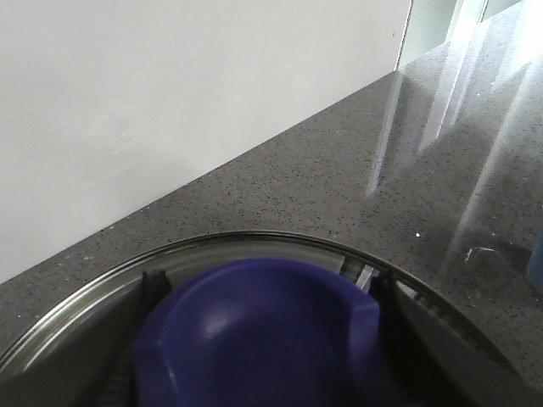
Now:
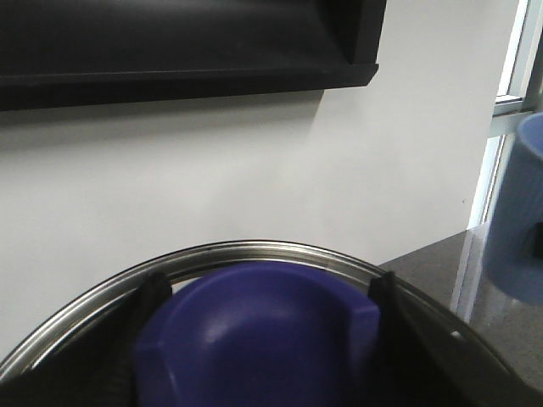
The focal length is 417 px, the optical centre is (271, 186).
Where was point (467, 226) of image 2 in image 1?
[394, 67]
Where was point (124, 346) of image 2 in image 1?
on the gripper
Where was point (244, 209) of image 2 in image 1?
[103, 48]
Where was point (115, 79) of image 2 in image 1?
out of view
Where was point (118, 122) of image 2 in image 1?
out of view
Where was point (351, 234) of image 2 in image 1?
[269, 83]
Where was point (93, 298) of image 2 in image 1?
moved
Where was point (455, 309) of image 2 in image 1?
[392, 159]
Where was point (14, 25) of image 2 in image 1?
out of view
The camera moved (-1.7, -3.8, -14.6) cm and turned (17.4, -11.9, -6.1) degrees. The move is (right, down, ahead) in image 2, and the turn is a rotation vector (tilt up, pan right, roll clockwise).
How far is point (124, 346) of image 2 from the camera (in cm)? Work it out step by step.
Match in image 1: it moves with the camera, so can't triangulate
Depth ≈ 6.2 cm
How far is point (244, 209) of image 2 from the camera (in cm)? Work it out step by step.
Match in image 1: (103, 48)
Lens distortion: small
Without the rotation = (103, 48) rotated by (-17.4, 11.9, 6.1) degrees = (211, 173)
Parallax in y = 173 − 209 = -36 px
Pixels from centre = 173 − 186 = -13 px
Depth = (focal length × move down − pixels from centre × move ahead) ÷ parallax = (417 × (-3.8) − (-13) × (-14.6)) ÷ (-36) = (-1584.6 − 189.8) ÷ (-36) = -1774.4 ÷ (-36) = 49.3 cm
